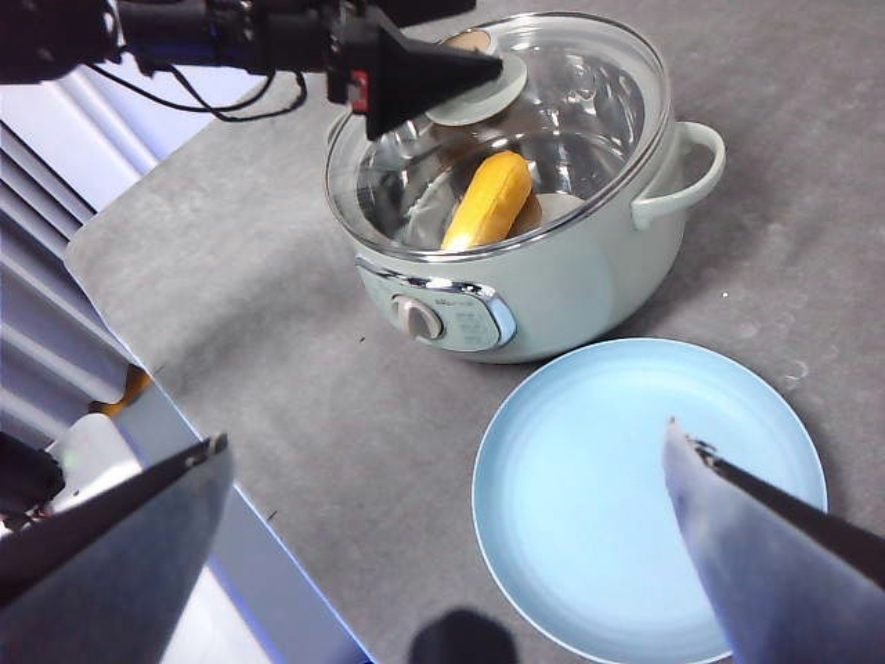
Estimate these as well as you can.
sideways alignment to the corn = right by 1.0 inches
forward gripper travel left to the corn = 13.9 inches
